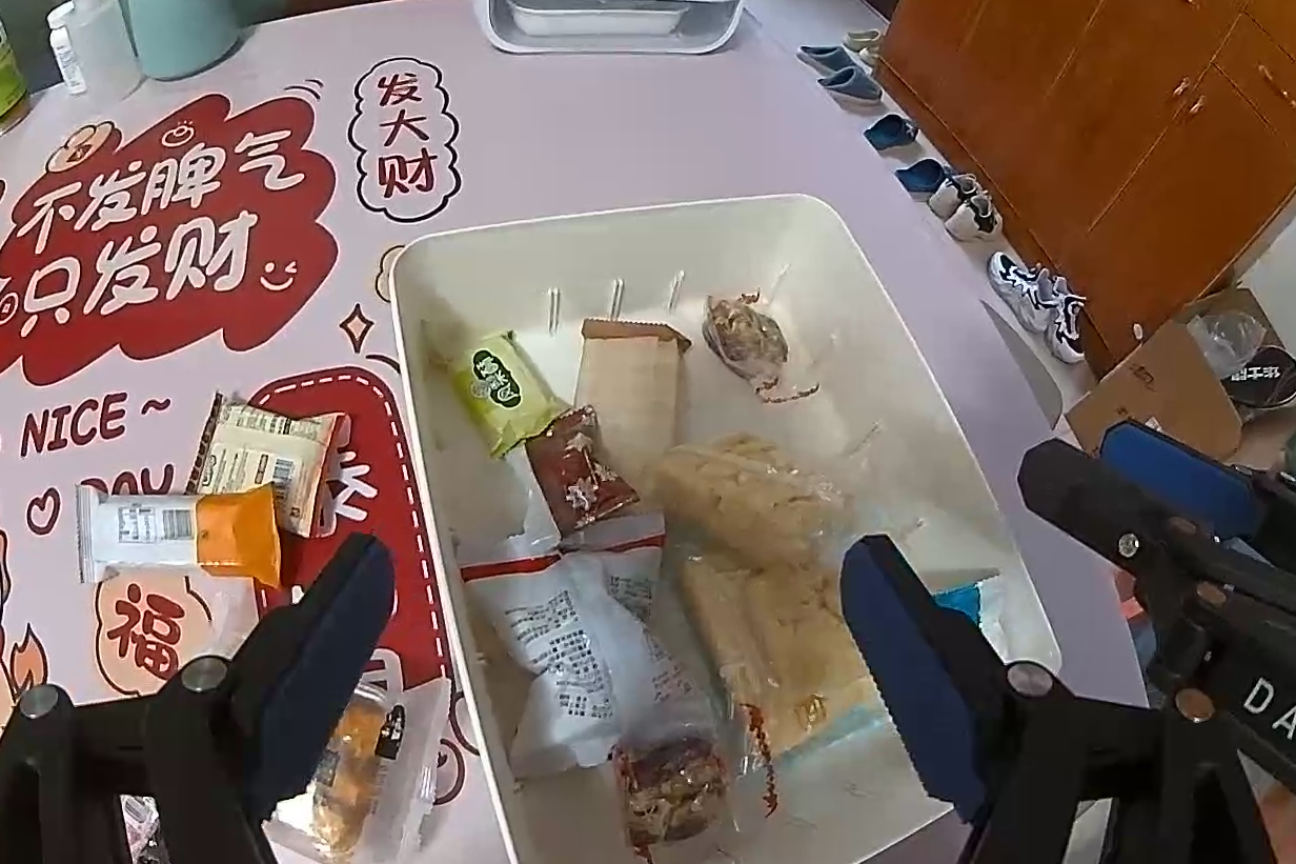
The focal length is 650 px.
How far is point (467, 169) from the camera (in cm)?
44.8
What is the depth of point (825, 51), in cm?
201.8
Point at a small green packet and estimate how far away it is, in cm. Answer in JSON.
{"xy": [500, 386], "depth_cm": 33.7}
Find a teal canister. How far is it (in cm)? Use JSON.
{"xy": [184, 25], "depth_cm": 44.6}
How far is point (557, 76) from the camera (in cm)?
52.7
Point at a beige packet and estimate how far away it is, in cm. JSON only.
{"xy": [248, 448], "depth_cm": 30.0}
